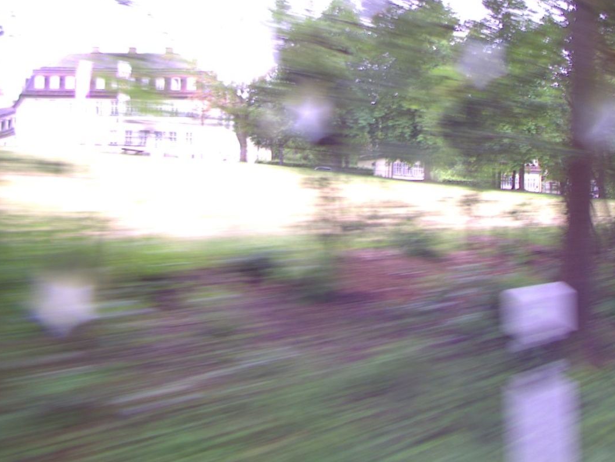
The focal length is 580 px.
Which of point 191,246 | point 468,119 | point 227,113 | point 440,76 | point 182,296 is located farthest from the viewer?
point 468,119

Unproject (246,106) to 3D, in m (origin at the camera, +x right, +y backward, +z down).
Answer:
(-0.74, -7.31, -1.50)

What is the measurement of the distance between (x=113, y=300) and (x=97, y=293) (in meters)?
0.69

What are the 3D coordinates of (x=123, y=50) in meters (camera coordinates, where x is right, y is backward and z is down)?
(-1.60, -5.24, -1.53)

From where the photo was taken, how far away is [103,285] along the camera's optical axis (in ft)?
20.2

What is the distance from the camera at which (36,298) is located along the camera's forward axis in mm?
5455

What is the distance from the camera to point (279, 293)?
6459mm

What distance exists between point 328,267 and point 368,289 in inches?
21.8

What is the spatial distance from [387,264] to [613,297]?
2.93m

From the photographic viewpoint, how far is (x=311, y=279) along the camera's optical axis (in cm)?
653

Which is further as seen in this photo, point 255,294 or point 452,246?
point 452,246

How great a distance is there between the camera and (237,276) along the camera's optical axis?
6891 mm

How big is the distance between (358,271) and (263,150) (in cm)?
200

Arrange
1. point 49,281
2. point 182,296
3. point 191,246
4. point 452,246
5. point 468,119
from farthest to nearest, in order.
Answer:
point 452,246 > point 468,119 > point 191,246 > point 182,296 > point 49,281

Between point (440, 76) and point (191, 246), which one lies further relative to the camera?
point (191, 246)

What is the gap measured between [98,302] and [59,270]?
839 millimetres

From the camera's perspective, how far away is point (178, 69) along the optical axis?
8.69 metres

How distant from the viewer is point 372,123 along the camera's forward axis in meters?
54.6

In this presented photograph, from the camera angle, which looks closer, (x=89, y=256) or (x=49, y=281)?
(x=49, y=281)

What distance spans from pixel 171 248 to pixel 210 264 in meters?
0.82

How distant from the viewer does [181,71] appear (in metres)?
8.88

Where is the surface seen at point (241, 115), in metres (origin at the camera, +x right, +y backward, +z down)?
(-0.82, -7.39, -1.40)

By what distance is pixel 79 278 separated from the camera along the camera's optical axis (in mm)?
6024
